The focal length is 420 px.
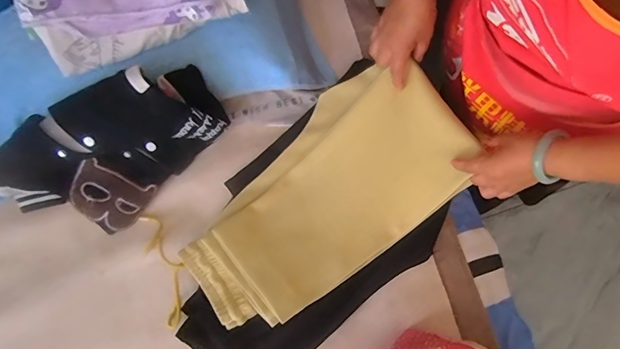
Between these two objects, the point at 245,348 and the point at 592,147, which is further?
the point at 245,348

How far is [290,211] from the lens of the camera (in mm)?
675

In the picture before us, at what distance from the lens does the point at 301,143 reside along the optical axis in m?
0.71

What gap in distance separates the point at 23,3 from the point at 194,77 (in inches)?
9.49

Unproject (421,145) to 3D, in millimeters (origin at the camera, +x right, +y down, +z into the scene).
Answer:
(172, -45, 630)

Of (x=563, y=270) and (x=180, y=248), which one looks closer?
(x=180, y=248)

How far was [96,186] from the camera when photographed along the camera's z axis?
0.74 meters

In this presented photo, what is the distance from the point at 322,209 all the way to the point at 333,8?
1.321ft

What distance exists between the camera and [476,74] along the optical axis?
1.945 feet

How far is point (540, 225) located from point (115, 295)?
43.44 inches

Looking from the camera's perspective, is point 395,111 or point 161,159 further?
point 161,159

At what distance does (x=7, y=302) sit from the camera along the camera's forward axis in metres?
0.74

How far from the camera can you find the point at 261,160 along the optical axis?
2.387 ft

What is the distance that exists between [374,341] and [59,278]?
0.55 metres

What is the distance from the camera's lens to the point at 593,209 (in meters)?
1.16

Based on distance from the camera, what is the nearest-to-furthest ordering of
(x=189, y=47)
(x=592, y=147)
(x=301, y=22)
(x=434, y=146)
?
(x=592, y=147)
(x=434, y=146)
(x=189, y=47)
(x=301, y=22)

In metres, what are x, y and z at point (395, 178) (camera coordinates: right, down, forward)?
(0.134, 0.007, 0.644)

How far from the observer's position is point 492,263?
69.6 centimetres

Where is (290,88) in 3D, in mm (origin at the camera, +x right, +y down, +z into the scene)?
(-33, -150, 738)

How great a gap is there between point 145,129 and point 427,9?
0.48 metres

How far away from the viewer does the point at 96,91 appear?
0.68 meters

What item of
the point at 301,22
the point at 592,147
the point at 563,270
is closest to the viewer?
the point at 592,147

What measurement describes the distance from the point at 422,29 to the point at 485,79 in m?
0.12
